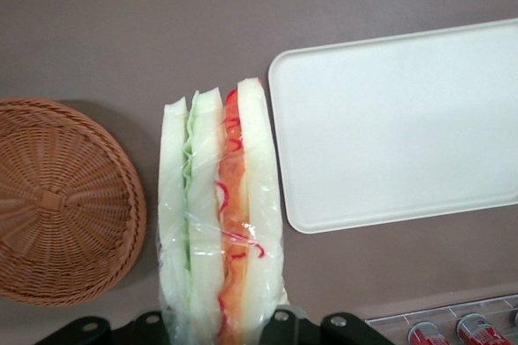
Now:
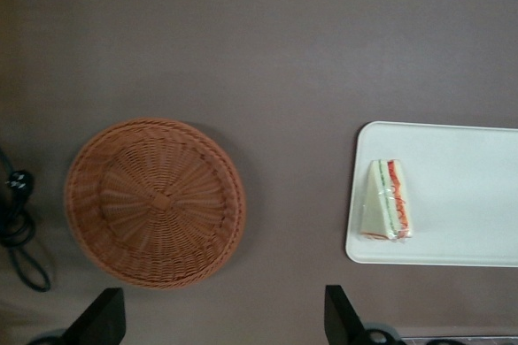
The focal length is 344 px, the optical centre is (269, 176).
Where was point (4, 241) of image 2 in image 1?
out of view
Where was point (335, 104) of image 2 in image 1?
[231, 42]
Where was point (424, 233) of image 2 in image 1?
[383, 183]
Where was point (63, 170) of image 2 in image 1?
out of view
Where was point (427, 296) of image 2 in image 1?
[406, 261]
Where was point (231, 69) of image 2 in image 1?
[95, 25]
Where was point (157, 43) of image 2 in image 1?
out of view
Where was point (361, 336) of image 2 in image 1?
on the gripper
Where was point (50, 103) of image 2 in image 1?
out of view
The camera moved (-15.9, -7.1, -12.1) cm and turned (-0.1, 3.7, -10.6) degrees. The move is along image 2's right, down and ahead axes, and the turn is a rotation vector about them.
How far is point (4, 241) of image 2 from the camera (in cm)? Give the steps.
In image 1: out of view, so can't triangulate
Depth ≈ 60.0 cm
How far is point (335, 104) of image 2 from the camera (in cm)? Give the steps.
In image 1: (231, 42)
Lens distortion: small
Without the rotation = (231, 42) rotated by (0.1, -3.7, 10.6) degrees = (234, 34)
Shift in x = 234 − 335 = -101 px
Pixels from centre = 234 − 269 = -35 px
Depth = (focal length × move right − pixels from centre × move ahead) / shift = (344 × (-15.9) − (-35) × (-12.1)) / (-101) = (-5469.6 − 423.5) / (-101) = -5893.1 / (-101) = 58.3 cm
